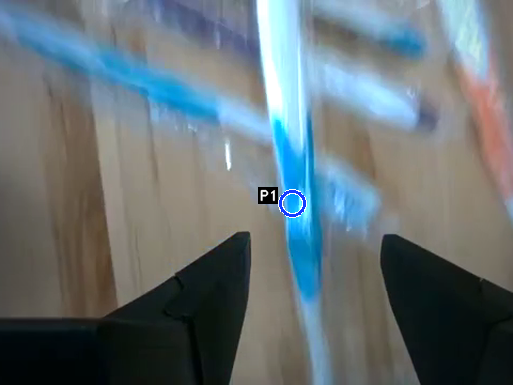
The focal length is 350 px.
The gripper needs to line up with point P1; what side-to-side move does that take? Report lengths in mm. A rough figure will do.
8 mm left.
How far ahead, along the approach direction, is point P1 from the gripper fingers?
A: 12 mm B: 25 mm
A
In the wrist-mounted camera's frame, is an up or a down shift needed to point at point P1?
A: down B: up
B
